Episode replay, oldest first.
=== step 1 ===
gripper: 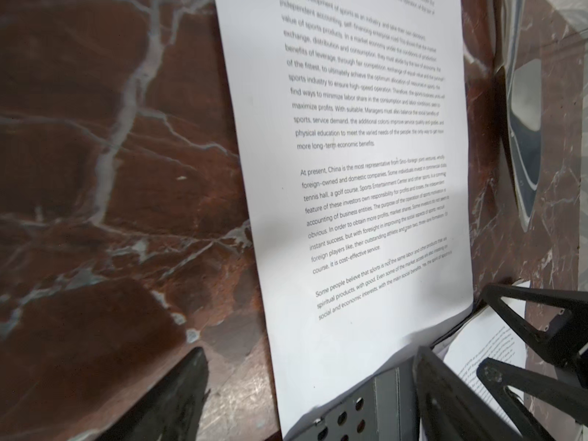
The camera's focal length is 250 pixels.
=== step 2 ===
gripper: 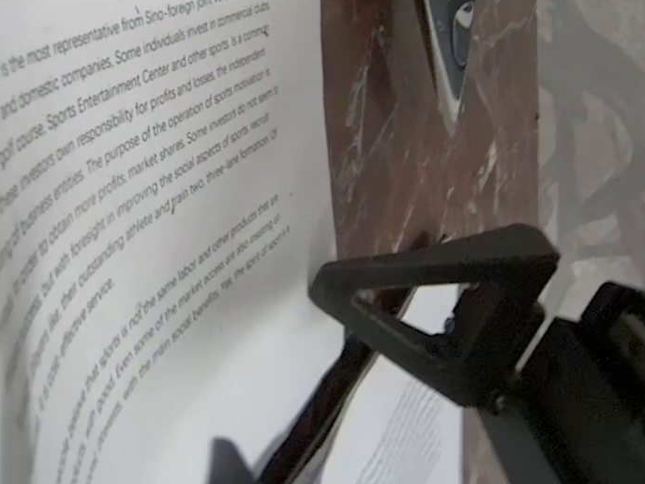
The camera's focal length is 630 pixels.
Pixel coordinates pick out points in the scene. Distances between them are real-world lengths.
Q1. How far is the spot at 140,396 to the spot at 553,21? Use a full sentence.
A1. The spot at 140,396 and the spot at 553,21 are 599 millimeters apart.

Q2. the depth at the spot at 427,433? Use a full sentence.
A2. The spot at 427,433 is at a depth of 365 millimeters.

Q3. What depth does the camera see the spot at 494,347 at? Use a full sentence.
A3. From the viewpoint of this photo, the spot at 494,347 is 264 millimeters away.

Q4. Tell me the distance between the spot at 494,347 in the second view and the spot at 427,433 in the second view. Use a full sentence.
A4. Between the spot at 494,347 in the second view and the spot at 427,433 in the second view, the distance is 115 millimeters.

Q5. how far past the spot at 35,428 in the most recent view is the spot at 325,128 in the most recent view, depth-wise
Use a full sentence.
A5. The extra depth of the spot at 325,128 in the most recent view over the spot at 35,428 in the most recent view is 112 millimeters.

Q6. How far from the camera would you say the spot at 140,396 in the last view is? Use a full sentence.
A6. The image puts the spot at 140,396 in the last view at a depth of 158 millimeters.

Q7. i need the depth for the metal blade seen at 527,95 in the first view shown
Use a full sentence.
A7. Relative to the camera, the metal blade seen at 527,95 in the first view shown sits at a depth of 236 millimeters.

